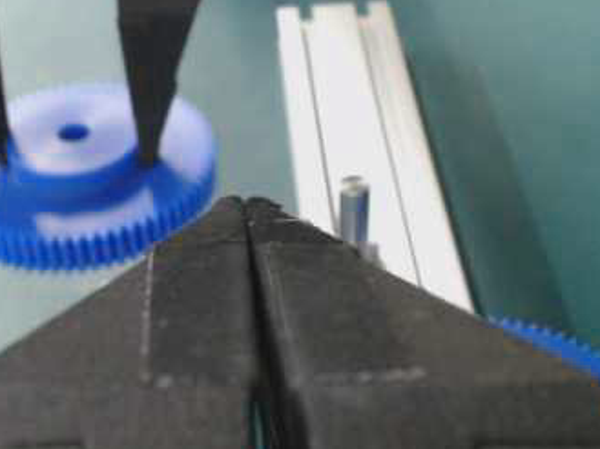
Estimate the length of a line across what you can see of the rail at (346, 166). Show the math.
Real span ≈ 7.5 cm
Edges: (294, 181), (427, 144)
Apparent span = √((427 − 294)² + (181 − 144)²) = 138 px
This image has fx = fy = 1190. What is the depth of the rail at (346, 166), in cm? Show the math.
Distance from the camera = focal length × real span / apparent span = 1190 × 7.5 / 138 = 64.7 cm
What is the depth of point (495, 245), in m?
0.599
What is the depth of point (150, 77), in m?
0.414
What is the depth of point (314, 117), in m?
0.663
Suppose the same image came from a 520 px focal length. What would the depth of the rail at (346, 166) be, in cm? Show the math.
Distance from the camera = focal length × real span / apparent span = 520 × 7.5 / 138 = 28.3 cm
